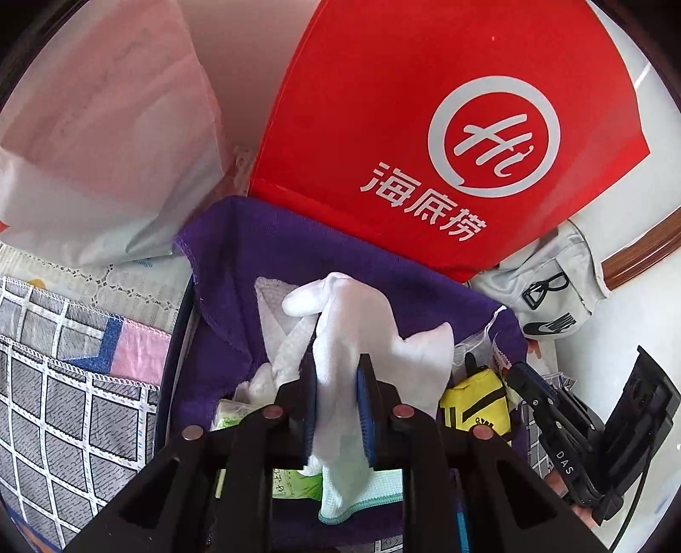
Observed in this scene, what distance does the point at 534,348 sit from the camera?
1.165ft

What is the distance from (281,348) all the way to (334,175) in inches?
4.30

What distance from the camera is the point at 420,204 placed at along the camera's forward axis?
0.522ft

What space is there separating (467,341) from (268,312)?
21.0cm

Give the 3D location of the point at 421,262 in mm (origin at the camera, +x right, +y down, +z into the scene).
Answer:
(72, -29, 216)

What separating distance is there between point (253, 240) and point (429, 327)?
172 mm

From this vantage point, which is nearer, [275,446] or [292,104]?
[275,446]

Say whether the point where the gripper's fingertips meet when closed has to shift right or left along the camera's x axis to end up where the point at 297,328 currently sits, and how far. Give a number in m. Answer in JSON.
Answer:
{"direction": "left", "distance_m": 0.024}

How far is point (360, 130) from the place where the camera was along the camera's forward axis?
116 millimetres

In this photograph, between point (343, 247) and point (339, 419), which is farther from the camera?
point (343, 247)

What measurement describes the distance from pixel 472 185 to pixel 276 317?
0.15 meters

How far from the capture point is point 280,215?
168 millimetres

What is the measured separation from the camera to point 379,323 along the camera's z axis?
0.12 metres

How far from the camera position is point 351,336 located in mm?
107

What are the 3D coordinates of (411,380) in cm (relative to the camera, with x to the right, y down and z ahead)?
(3.8, 4.4, 12.6)

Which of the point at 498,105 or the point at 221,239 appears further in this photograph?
the point at 221,239

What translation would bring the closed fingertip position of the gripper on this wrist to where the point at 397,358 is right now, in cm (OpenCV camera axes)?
(3.0, -0.4, -0.8)

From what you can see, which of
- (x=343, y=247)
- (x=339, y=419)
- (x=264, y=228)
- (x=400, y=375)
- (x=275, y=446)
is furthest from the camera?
(x=343, y=247)

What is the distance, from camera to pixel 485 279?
0.28m

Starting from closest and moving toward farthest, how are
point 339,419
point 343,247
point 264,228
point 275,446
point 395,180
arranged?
point 275,446
point 339,419
point 395,180
point 264,228
point 343,247

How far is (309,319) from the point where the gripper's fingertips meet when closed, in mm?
38

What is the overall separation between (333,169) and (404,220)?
6.3cm

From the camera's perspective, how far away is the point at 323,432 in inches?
3.68

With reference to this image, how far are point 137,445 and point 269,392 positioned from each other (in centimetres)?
9.5

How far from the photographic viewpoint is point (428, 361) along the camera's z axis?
0.13 m

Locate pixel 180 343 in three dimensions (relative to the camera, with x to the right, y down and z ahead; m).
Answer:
(-0.085, 0.026, 0.123)

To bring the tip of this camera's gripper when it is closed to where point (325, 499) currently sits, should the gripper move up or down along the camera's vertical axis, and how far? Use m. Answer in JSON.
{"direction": "down", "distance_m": 0.066}
